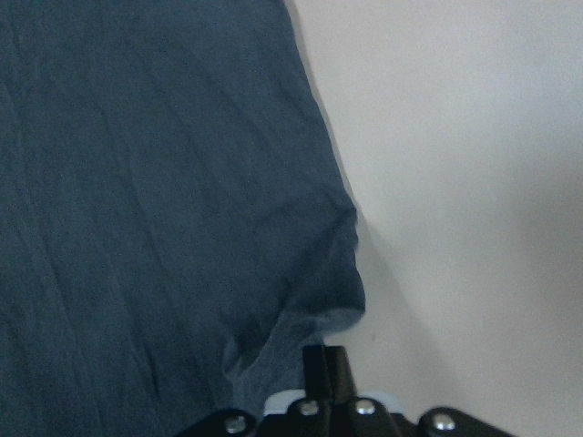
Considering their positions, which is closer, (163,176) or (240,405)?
(240,405)

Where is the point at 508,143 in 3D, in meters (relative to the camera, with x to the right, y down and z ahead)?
(0.131, -0.045, 0.255)

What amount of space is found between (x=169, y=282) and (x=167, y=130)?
9.2cm

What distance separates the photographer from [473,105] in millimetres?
258

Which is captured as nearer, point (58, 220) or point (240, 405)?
point (240, 405)

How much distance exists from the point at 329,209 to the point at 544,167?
0.133 m

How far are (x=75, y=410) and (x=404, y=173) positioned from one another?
24.0 centimetres

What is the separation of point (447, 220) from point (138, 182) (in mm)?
189

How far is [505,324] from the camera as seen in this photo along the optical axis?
0.830 ft

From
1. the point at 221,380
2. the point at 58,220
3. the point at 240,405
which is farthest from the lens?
the point at 58,220

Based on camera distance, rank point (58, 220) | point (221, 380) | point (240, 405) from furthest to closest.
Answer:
1. point (58, 220)
2. point (221, 380)
3. point (240, 405)

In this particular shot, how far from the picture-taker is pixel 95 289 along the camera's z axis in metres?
0.251

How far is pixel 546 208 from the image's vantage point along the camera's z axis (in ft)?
0.829

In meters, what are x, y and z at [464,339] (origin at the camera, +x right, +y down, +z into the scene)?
(0.104, 0.074, 0.254)

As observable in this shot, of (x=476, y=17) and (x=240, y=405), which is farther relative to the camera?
(x=476, y=17)

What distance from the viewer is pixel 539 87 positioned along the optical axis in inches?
10.07

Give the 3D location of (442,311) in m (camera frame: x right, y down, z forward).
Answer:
(0.091, 0.057, 0.255)

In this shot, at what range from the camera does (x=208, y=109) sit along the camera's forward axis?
255mm

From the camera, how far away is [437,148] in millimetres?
258

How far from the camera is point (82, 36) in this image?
0.888 ft

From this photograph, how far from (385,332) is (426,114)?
136 millimetres

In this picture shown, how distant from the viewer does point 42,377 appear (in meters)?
0.247

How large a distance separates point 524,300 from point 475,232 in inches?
1.98
